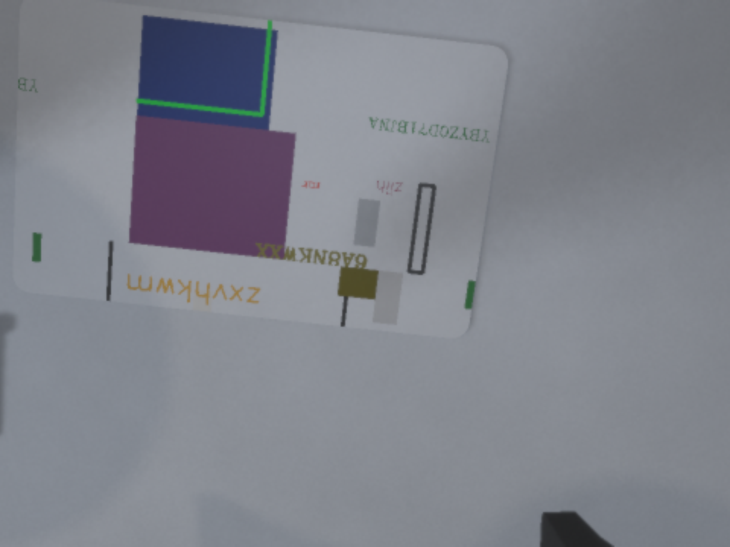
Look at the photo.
Prompt: How far apart are pixel column 81, row 532 and pixel column 75, row 427 in real space, point to point? (Unit: meters) Leave out the unit.
Response: 0.023

Prompt: Work out how far pixel column 671, row 202 is from the camera's viewpoint. (Unit: meters) Leave out the unit.
Response: 0.165

Prompt: Looking at this photo, what's the depth of pixel column 466, row 32? (Unit: meters) Leave out the unit.
Response: 0.158

Prompt: how far away is pixel column 119, row 540 from the camera in this shot
(Unit: meters) Leave out the unit.
Response: 0.179

Prompt: Estimate how far from the lens pixel column 81, row 532 is. (Unit: meters) Leave out the unit.
Response: 0.179

Prompt: What's the as-the-crow-flies distance from pixel column 119, row 540 to pixel column 671, row 202? (Unit: meters) Leave out the unit.
Response: 0.126

